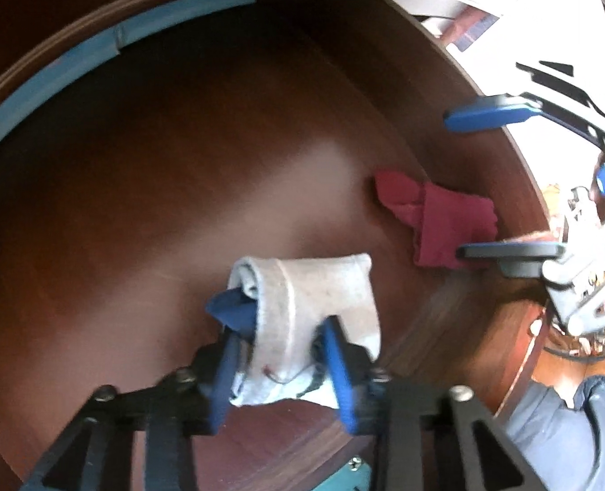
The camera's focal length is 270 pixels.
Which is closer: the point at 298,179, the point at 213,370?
point at 213,370
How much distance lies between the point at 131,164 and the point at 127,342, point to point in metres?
0.116
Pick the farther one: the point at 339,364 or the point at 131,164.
point at 131,164
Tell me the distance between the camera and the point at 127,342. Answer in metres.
0.129
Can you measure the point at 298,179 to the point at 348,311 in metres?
0.102
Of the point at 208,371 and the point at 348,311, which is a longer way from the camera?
point at 348,311
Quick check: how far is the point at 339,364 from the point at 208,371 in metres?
0.043
